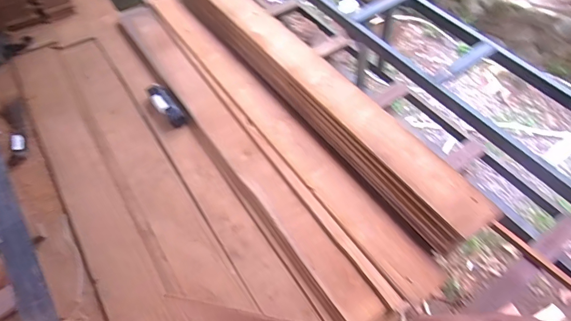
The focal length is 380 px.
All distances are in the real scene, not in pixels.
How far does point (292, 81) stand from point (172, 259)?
2.920 ft

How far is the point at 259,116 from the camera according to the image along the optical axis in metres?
1.771

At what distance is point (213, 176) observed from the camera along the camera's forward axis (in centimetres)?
167.7

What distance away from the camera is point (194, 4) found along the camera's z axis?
7.306 feet

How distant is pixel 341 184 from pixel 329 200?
92 millimetres

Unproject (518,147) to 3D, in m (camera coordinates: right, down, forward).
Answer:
(0.798, -0.044, 1.214)

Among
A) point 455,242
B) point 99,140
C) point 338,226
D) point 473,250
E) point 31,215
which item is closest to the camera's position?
point 455,242

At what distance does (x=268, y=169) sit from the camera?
5.225 feet

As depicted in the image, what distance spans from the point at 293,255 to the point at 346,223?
0.232 metres

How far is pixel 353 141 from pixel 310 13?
115.3 cm

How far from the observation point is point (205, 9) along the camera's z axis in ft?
7.068

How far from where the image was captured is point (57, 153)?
180.7 cm

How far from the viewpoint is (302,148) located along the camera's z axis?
5.357ft

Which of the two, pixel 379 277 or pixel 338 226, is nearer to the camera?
pixel 379 277

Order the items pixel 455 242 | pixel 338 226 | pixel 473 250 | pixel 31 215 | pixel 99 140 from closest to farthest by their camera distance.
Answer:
pixel 455 242 → pixel 338 226 → pixel 31 215 → pixel 99 140 → pixel 473 250

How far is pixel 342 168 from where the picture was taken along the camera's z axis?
1.568 m

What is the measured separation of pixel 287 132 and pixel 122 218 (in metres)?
0.755

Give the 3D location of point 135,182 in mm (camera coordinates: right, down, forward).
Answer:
(-629, 95, 1691)

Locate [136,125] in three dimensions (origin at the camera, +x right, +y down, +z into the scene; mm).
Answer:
(-696, -168, 1879)

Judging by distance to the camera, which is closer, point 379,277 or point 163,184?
point 379,277

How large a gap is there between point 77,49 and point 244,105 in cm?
108.6

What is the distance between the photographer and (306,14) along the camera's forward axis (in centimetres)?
242.4

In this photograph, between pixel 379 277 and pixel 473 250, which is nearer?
pixel 379 277
